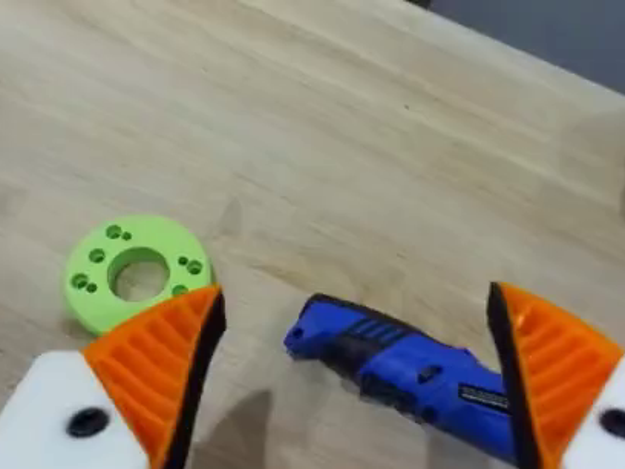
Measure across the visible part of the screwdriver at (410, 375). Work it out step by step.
Physical size ≈ 5.3 cm
Endpoints: (395, 410), (429, 336)
Size in pixels = √((429 − 395)² + (410 − 336)²) = 81 px
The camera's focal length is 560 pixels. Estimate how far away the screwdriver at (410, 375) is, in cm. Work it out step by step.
Distance = focal length × physical size ÷ size in pixels = 560 × 5.3 ÷ 81 = 36.6 cm
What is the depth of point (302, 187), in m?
0.428
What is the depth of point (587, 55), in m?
1.425
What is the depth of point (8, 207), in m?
0.381
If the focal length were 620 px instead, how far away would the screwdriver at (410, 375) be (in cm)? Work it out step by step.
Distance = focal length × physical size ÷ size in pixels = 620 × 5.3 ÷ 81 = 40.6 cm
